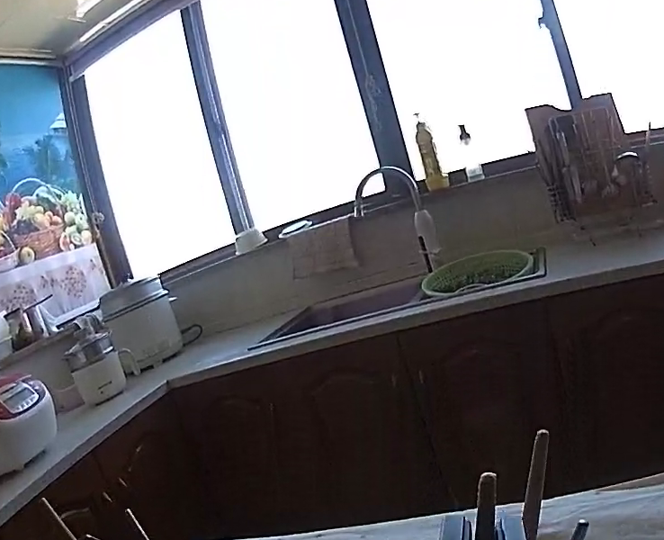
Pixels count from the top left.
At what distance from the camera does point <479, 304> appear?
=> 1.21 m
I need to know which is nearer the camera, point <560, 524> or point <156, 529>.
=> point <560, 524>
In terms of depth, which comes first from the camera: point <191, 501> or point <222, 233>?
=> point <191, 501>
Of point <506, 248> and point <541, 289>, which has the smaller depth?
=> point <541, 289>
Distance of point <156, 529> relative to point <222, 233>?
=> 1.24 m
